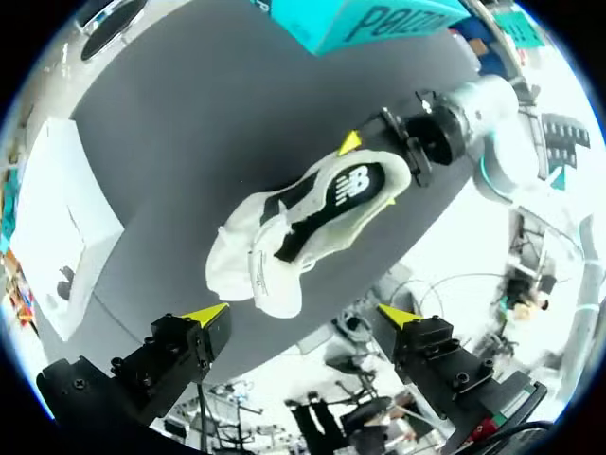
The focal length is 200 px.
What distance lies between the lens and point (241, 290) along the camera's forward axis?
238mm

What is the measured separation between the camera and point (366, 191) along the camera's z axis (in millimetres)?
255

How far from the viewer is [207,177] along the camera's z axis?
9.79 inches

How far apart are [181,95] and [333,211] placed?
291 mm

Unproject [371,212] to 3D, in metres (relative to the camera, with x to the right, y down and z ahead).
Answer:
(0.080, -0.024, 0.228)

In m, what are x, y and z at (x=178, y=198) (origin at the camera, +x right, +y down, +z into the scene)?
(-0.181, -0.049, 0.245)

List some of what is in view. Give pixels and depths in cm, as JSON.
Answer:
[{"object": "insole", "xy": [352, 185], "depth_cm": 25.3}]

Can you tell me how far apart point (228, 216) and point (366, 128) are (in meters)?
0.228

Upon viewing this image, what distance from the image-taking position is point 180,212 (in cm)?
25.1

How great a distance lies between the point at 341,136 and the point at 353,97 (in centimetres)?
7.6

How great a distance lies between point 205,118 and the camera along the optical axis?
0.738ft

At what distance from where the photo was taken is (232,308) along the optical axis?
30.8 cm

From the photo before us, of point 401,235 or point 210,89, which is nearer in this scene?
point 210,89

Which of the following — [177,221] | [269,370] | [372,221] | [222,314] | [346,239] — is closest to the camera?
[222,314]

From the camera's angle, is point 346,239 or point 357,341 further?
point 357,341

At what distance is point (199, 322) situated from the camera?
0.239ft

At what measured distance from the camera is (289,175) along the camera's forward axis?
0.902 feet

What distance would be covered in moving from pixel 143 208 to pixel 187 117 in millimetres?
151
